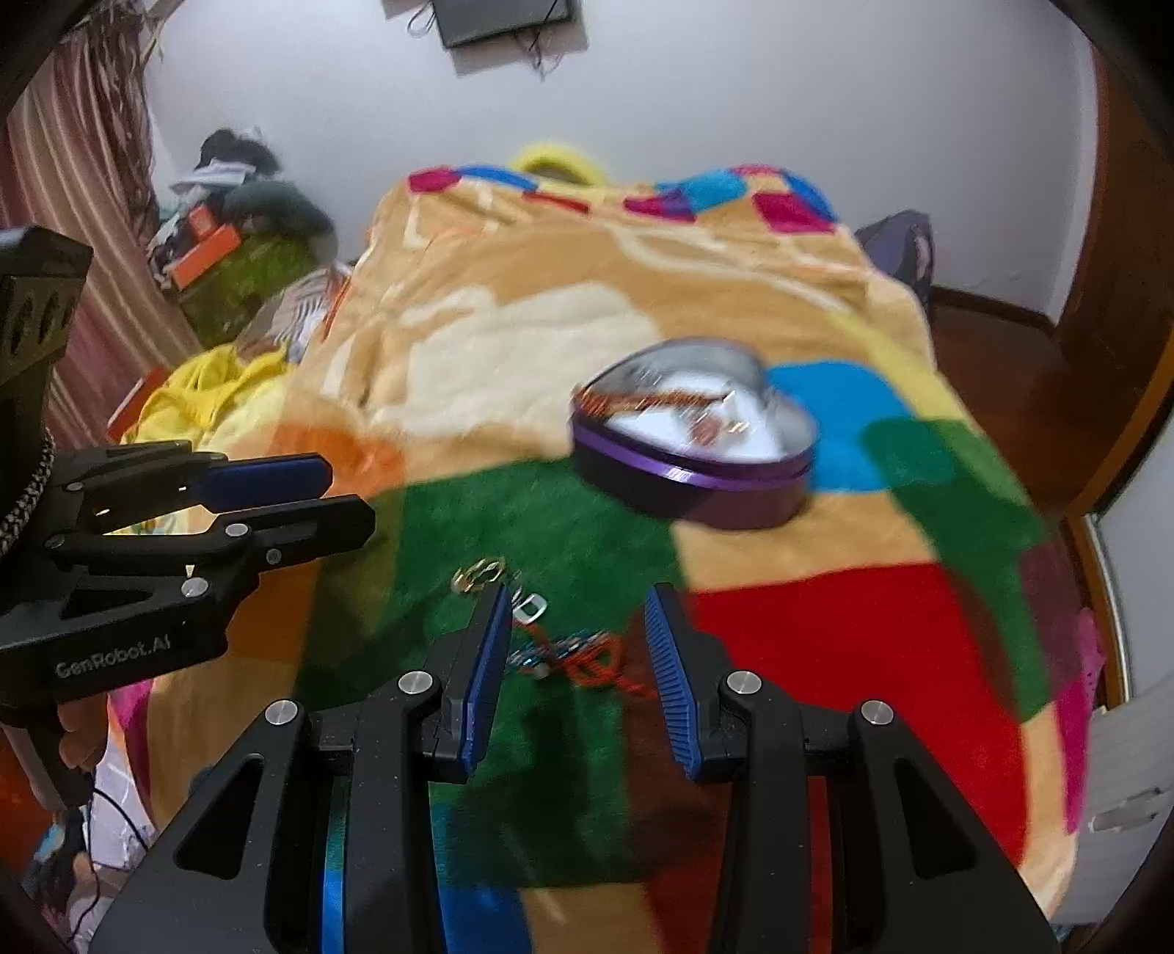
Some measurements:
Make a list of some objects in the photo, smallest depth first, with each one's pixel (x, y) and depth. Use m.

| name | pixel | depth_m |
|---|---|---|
| orange bracelet | [599, 664] | 0.142 |
| purple heart-shaped tin | [656, 478] | 0.163 |
| orange bracelet | [593, 404] | 0.182 |
| yellow cloth | [198, 395] | 0.513 |

